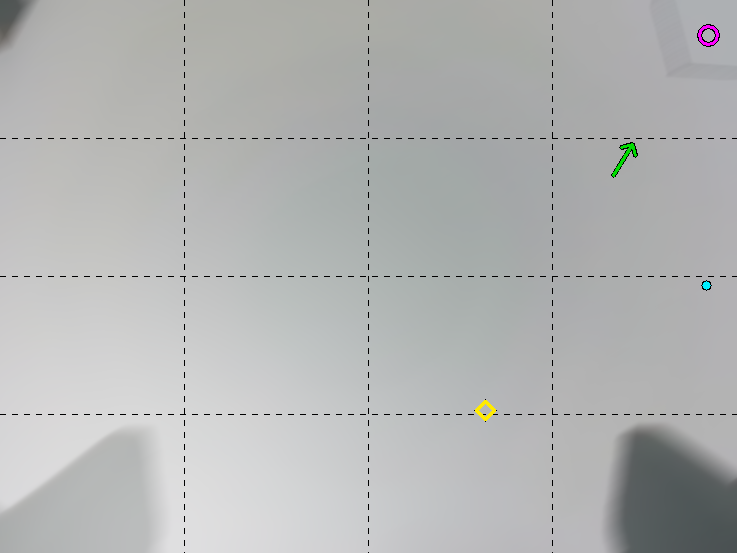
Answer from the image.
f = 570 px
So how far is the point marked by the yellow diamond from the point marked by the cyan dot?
Measured in 3D, the distance from the point marked by the yellow diamond to the point marked by the cyan dot is 15.6cm.
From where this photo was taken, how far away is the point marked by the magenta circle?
From the viewpoint of this photo, the point marked by the magenta circle is 43.3cm away.
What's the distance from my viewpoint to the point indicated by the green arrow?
Along the camera's viewing axis, the point indicated by the green arrow is 38.8cm out.
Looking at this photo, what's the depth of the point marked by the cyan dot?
The distance between the lens and the point marked by the cyan dot is 33.9cm.
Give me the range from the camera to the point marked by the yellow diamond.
From the lens, the point marked by the yellow diamond is about 30.3cm away.
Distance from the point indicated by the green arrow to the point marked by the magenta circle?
The straight-line distance between the point marked by the magenta circle and the point indicated by the green arrow is 12.8cm.
